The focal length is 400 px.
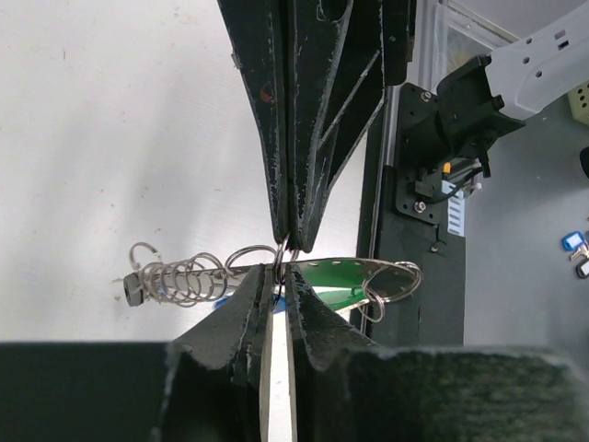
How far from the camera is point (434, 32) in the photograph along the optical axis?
0.620 m

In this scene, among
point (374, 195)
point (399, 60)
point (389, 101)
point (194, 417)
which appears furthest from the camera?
point (389, 101)

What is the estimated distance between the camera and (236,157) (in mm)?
431

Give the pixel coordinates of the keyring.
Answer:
(365,269)

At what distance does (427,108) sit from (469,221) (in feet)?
0.542

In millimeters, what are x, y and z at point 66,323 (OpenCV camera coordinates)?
(-191, 86, 326)

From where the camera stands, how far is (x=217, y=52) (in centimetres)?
45.8

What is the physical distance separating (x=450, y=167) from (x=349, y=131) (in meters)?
0.441

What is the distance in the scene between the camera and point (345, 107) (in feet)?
0.494

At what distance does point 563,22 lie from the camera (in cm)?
37.0

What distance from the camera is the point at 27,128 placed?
1.167 ft

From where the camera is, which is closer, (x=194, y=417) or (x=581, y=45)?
(x=194, y=417)

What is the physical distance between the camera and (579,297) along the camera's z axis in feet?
1.943

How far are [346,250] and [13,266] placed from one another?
1.052 feet

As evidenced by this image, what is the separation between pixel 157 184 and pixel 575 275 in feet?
1.983

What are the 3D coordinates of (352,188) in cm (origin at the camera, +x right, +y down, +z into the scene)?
(6.8, -3.9, 48.1)

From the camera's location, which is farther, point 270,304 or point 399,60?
point 399,60

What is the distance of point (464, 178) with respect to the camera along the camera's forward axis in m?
0.534
